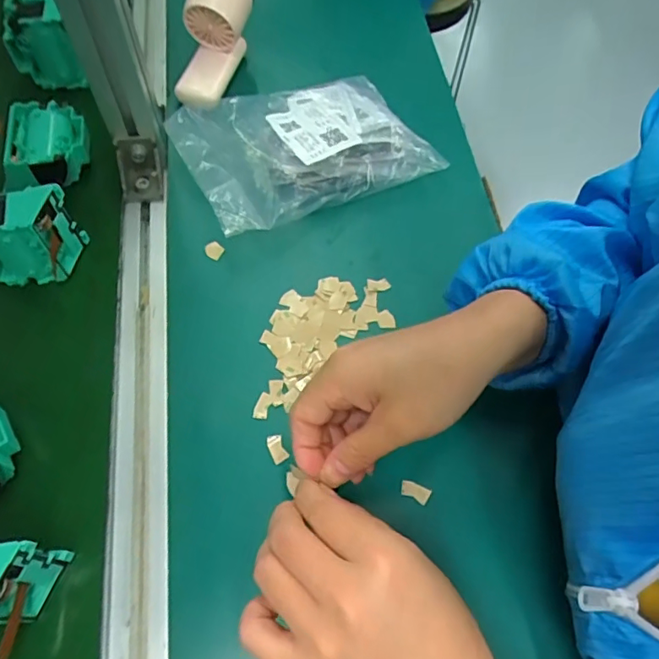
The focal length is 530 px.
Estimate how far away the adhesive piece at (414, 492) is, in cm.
37.7
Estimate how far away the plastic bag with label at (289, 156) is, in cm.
48.2
